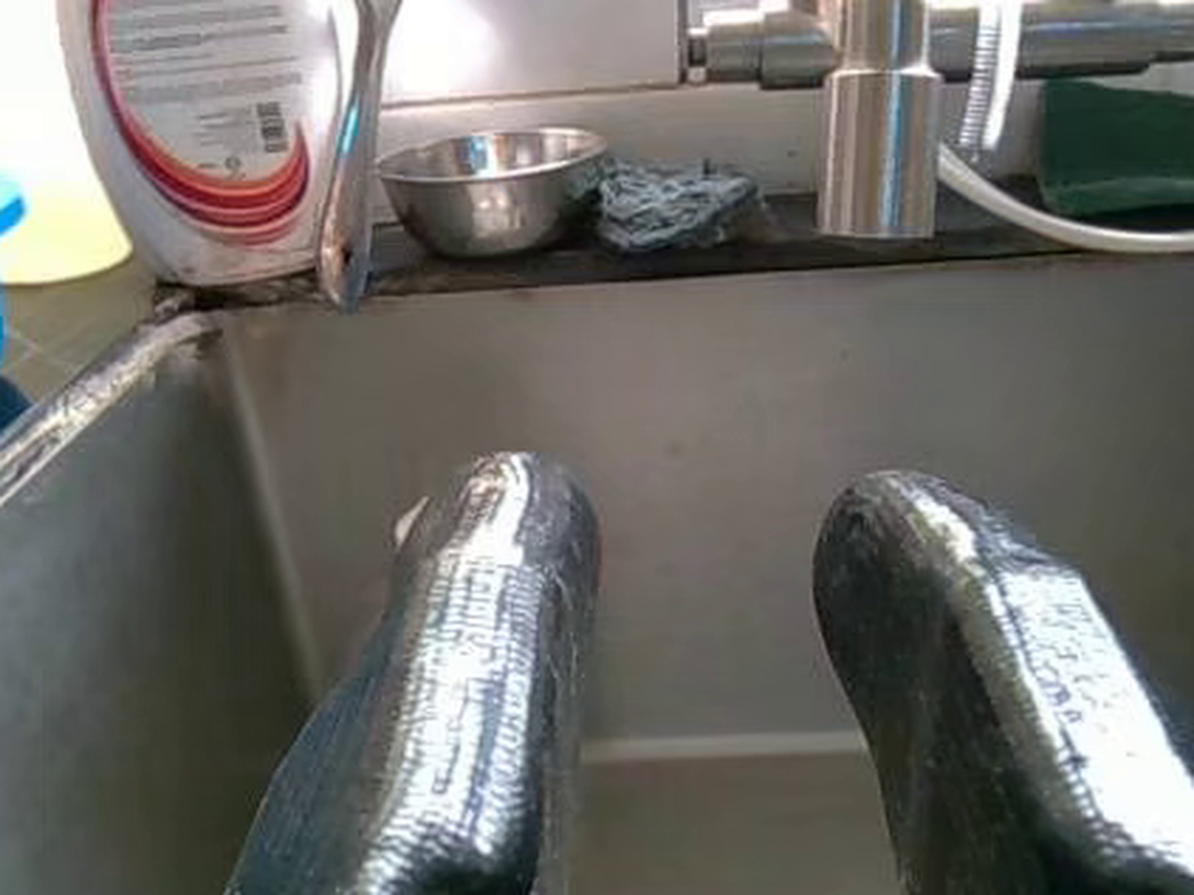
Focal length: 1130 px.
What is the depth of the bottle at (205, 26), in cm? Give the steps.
Physical size: about 8.7 cm
Edges: (66, 49), (325, 8)
Apparent size = sqrt((325 - 66)^2 + (49 - 8)^2) = 262 px
Distance = focal length * physical size / apparent size = 1130 * 8.7 / 262 = 37.5 cm
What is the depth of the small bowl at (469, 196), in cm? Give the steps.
Physical size: about 7.5 cm
Edges: (390, 203), (595, 185)
Apparent size = sqrt((595 - 390)^2 + (203 - 185)^2) = 206 px
Distance = focal length * physical size / apparent size = 1130 * 7.5 / 206 = 41.1 cm
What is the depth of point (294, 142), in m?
0.396
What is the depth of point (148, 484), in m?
0.362
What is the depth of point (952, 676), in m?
0.071
